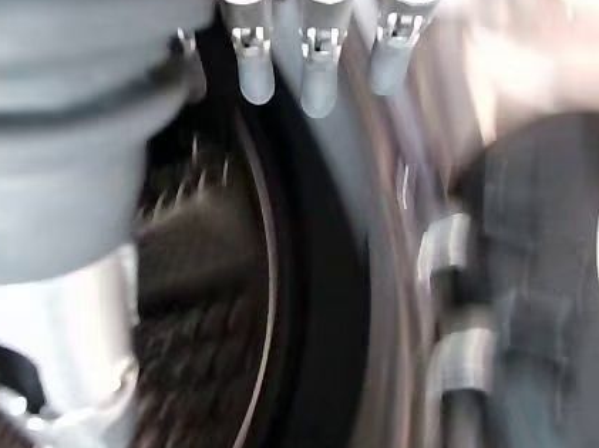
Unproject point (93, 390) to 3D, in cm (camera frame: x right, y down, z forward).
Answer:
(-4.2, 3.3, 8.9)

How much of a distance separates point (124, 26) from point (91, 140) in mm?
16

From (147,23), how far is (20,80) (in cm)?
1.7

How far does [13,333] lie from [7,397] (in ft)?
0.071

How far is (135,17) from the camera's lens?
54 mm

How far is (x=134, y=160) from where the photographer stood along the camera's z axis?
2.68 inches

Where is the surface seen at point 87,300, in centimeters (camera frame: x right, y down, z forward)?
(-3.8, 1.4, 7.7)

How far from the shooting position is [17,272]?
67 millimetres

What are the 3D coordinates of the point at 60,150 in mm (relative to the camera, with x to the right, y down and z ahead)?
(-32, -10, 58)

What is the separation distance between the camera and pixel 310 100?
16.7 cm

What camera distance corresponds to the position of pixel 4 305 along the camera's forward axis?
0.071 metres

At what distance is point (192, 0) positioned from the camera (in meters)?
0.059

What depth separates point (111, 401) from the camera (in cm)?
9.3

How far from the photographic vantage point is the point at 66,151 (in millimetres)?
58

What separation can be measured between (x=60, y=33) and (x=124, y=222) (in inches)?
1.37

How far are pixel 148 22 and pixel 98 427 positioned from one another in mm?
82

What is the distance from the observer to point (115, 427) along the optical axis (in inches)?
3.86
